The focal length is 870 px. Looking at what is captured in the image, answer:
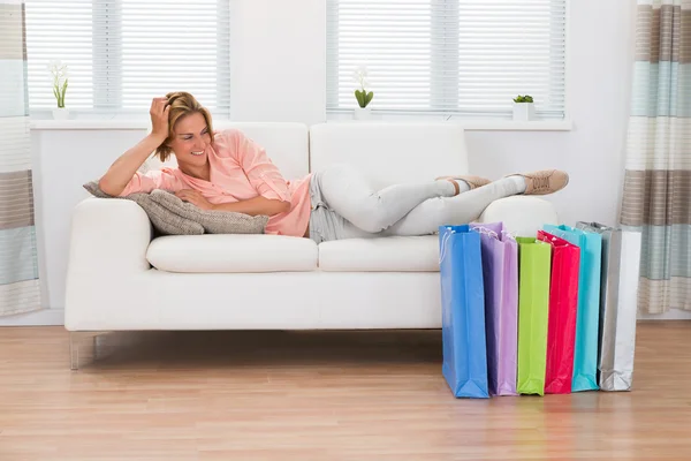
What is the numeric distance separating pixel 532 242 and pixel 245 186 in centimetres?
112

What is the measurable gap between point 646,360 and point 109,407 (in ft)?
6.38

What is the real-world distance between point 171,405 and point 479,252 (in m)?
1.04

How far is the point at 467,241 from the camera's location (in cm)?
267

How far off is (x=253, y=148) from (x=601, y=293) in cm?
142

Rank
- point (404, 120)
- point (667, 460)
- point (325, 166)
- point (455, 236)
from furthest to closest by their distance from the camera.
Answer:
point (404, 120) → point (325, 166) → point (455, 236) → point (667, 460)

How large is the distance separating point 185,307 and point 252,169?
2.03 ft

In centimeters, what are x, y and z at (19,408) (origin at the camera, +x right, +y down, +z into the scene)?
(-97, 53, 260)

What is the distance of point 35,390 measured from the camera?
2807 millimetres

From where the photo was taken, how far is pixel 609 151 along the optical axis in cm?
420

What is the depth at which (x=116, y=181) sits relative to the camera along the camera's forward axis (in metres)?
3.12

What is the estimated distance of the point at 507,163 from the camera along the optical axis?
4172 millimetres

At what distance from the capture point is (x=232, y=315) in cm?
304

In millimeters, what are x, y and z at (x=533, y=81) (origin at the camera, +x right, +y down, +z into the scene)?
(942, -746, 4367)

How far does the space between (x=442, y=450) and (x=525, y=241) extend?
2.93ft

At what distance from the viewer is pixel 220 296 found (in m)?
3.03

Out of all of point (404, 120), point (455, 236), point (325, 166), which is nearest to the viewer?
point (455, 236)

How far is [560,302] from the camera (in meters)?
2.74

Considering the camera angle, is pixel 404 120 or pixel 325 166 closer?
pixel 325 166

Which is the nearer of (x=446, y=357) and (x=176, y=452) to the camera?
(x=176, y=452)

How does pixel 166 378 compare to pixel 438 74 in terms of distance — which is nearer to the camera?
pixel 166 378

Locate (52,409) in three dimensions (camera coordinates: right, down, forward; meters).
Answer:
(-0.87, 0.53, 2.58)

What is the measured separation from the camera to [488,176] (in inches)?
164
